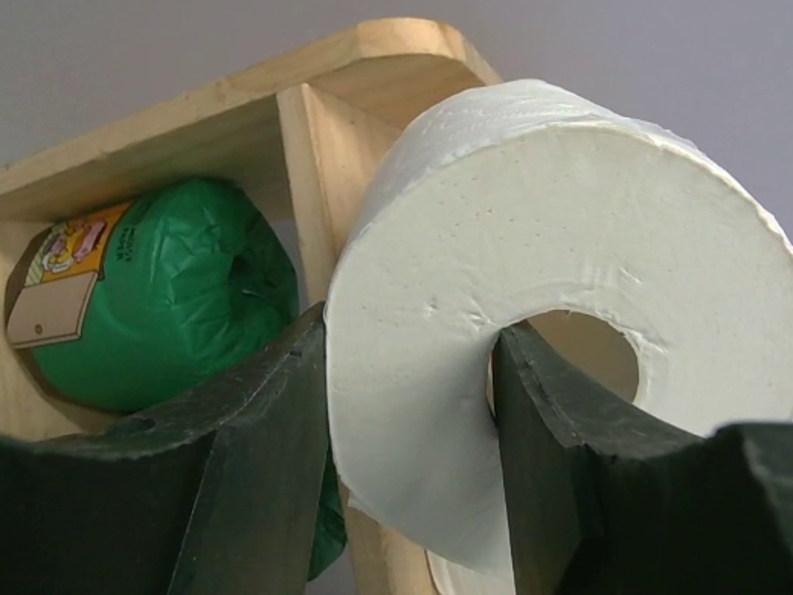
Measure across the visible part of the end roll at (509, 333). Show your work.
True size ~ 10.7 cm
Edge pixels: (334, 454), (733, 179)
Size in the image = sqrt((733 - 334)**2 + (454 - 179)**2) = 485 px
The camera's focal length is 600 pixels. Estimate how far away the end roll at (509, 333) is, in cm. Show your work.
Distance from the camera = focal length * true size / size in the image = 600 * 10.7 / 485 = 13.2 cm
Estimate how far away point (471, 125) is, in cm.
13.6
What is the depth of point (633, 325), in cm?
13.2
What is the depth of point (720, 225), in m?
0.125
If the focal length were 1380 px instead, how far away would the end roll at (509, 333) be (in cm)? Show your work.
Distance from the camera = focal length * true size / size in the image = 1380 * 10.7 / 485 = 30.4 cm
